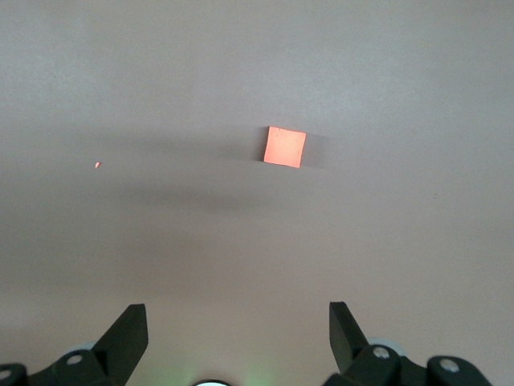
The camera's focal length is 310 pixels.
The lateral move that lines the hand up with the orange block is 0.06 meters right.
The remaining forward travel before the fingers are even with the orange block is 0.37 meters.
